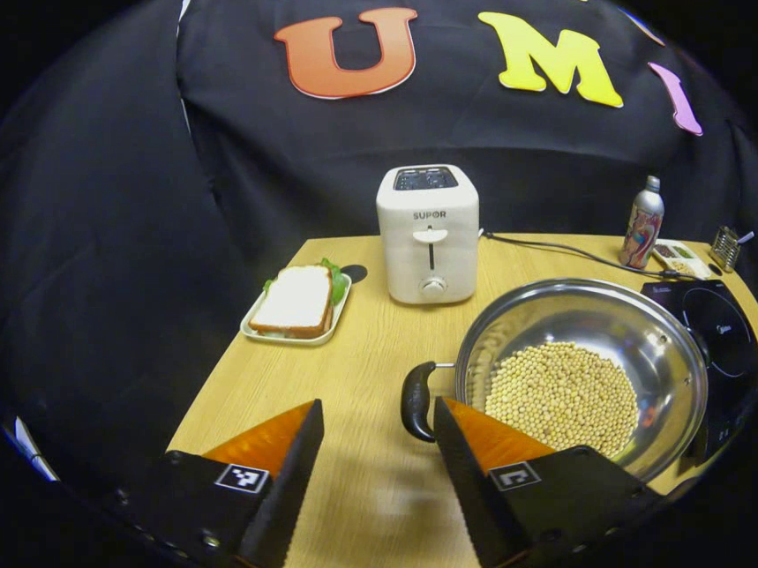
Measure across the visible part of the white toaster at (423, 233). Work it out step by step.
Actual span ≈ 10.6 cm
Opposite edges: (381, 235), (478, 231)
Span in the image = sqrt((478 - 381)^2 + (235 - 231)^2) = 97 px
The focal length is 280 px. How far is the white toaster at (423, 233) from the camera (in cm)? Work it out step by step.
Depth = focal length * actual span / span in the image = 280 * 10.6 / 97 = 30.6 cm
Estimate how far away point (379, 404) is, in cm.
24.5
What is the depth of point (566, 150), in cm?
44.3
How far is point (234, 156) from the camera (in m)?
0.492
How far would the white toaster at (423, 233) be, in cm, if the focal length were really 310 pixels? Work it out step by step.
Depth = focal length * actual span / span in the image = 310 * 10.6 / 97 = 33.9 cm
